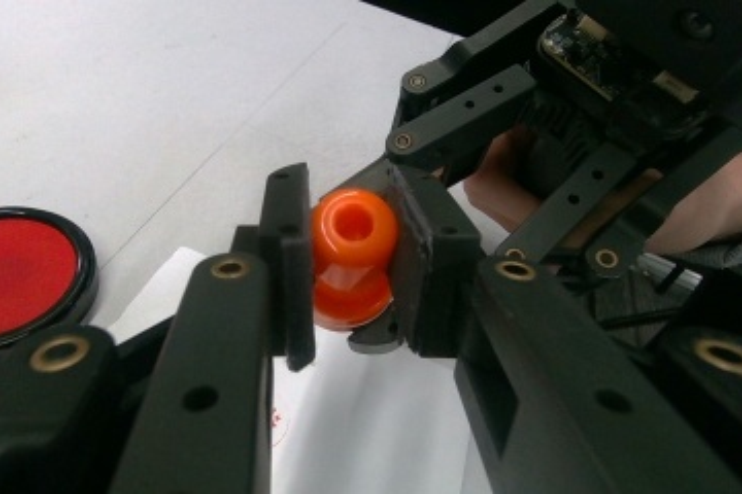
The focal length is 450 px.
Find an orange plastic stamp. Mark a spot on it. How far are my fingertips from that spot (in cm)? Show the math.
Where the fingertips would meet: at (337, 227), depth ≈ 10.8 cm
Orange plastic stamp: at (355, 231), depth ≈ 10.0 cm
Forward = object depth − fingertip depth = 10.0 − 10.8 = -0.8 cm
Right of the fingertips ≈ 0.4 cm
Down from the fingertips ≈ 0.1 cm
Total distance = √(forward² + right² + down²) = √((-0.8)² + 0.4² + 0.1²) = 0.9 cm
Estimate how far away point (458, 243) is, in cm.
7.9
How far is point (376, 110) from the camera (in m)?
0.32
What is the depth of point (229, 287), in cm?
7.0
